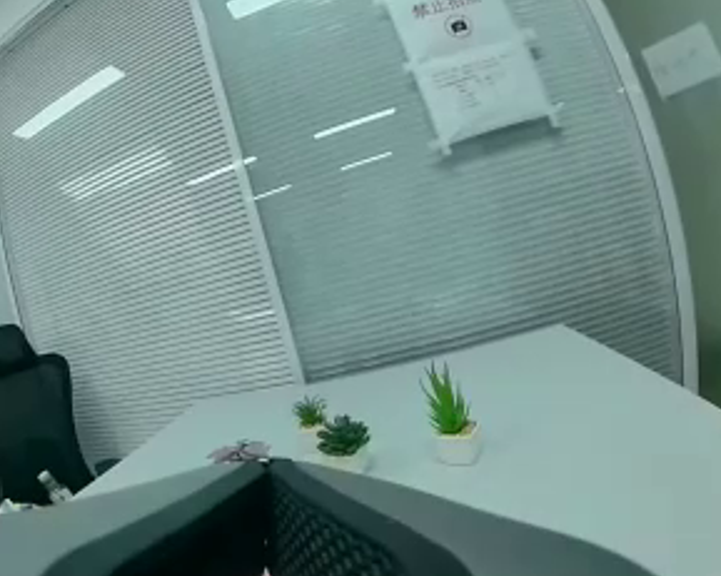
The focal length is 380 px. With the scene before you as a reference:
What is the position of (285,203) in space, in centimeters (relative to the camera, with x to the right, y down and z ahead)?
(-19.9, -23.3, 100.2)

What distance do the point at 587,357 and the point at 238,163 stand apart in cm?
94.6

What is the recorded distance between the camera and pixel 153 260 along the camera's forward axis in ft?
3.420

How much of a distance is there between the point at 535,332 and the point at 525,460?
0.512 m

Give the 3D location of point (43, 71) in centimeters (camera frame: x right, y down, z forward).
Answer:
(-117.9, -86.2, 100.7)

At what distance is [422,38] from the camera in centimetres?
91.8

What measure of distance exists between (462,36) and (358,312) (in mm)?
794

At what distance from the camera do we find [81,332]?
1095 mm

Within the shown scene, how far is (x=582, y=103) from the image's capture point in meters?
0.920

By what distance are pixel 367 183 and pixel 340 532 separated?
96.5 centimetres

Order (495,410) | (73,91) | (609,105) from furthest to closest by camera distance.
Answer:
1. (73,91)
2. (609,105)
3. (495,410)

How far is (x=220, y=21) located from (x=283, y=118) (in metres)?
0.399

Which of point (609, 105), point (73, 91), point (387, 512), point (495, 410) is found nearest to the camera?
point (387, 512)

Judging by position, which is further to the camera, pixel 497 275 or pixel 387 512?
pixel 497 275

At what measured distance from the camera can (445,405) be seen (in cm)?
47.8

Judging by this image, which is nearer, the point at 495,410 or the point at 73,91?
the point at 495,410

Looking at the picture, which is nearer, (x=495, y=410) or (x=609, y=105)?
(x=495, y=410)

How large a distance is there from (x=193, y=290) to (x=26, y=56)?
128.4cm

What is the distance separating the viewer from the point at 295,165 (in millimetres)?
990

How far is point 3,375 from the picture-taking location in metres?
0.876

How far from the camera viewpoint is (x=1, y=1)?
38.36 inches

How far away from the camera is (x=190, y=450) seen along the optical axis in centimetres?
68.6

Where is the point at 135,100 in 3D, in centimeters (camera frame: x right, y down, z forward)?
(-69.5, -61.2, 99.2)
